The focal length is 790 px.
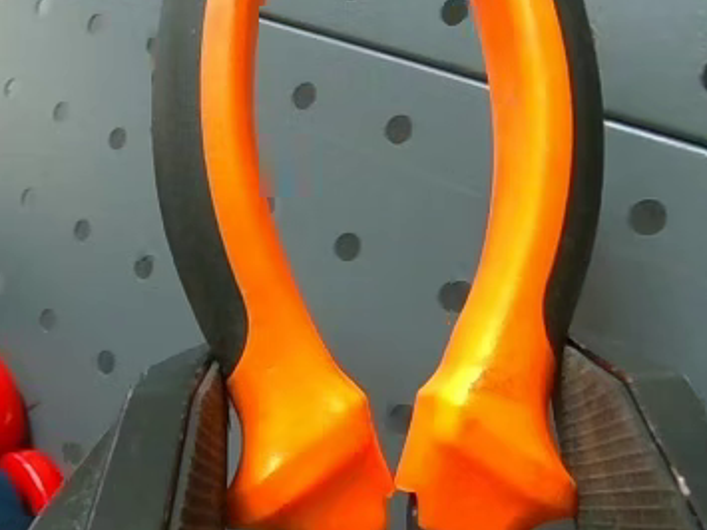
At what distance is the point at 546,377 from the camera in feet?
0.301

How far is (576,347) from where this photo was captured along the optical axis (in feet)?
0.317

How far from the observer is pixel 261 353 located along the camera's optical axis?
86mm

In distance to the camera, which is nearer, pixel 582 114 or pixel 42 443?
pixel 582 114

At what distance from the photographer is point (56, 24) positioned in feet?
0.660

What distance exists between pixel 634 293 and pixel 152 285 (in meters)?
0.100

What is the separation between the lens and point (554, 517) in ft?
0.289

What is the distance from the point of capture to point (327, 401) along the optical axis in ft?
0.280

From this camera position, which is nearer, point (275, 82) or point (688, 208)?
point (688, 208)

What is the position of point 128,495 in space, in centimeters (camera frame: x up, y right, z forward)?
(-2.0, -2.0, 6.8)

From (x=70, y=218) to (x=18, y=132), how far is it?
0.111 feet

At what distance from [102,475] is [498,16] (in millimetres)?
69

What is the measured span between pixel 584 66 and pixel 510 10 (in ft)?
0.037

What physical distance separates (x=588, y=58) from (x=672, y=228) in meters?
0.036

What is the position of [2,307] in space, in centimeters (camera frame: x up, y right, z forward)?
(-1.1, -9.0, 19.6)

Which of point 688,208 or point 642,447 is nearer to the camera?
point 642,447

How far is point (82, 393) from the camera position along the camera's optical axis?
0.177 meters

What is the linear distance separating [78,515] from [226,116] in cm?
4.4

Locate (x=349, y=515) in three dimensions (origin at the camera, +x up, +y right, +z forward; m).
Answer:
(-0.027, 0.000, 0.084)

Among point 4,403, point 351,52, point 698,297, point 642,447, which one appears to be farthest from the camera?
point 4,403

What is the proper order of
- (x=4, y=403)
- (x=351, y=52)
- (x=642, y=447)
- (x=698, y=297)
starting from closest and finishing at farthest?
(x=642, y=447)
(x=698, y=297)
(x=351, y=52)
(x=4, y=403)

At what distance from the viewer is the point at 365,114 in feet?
0.495

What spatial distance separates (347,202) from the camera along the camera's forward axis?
0.150 m
